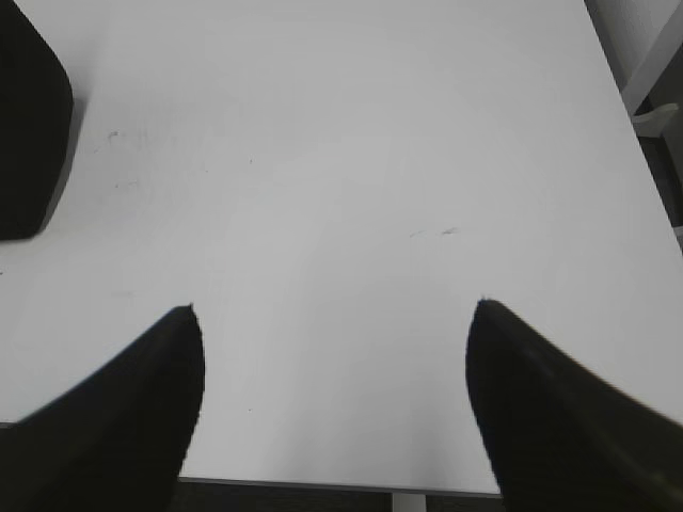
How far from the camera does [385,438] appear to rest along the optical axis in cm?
33.4

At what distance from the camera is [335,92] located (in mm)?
470

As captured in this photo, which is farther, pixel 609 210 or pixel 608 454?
pixel 609 210

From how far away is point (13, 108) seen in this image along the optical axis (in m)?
0.34

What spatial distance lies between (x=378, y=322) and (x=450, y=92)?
22.7 centimetres

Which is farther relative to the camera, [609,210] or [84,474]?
[609,210]

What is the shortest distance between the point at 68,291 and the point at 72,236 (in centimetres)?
4.6

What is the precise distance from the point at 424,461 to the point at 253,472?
10.6cm

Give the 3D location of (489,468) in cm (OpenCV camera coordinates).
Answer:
(8.9, 14.3, 32.4)

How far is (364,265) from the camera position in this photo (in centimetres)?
39.2

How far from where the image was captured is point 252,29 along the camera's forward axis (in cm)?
50.4

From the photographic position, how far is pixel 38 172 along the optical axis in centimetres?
37.4

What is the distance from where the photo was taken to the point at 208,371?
356 millimetres

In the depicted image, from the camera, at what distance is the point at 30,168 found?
36.6cm

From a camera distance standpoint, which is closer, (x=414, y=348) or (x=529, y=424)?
(x=529, y=424)

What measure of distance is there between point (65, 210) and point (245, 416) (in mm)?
219

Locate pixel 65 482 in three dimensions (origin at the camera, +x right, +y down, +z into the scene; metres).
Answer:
(-0.032, 0.029, 0.061)

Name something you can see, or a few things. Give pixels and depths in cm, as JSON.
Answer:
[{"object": "bag", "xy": [31, 128], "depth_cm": 36.2}]
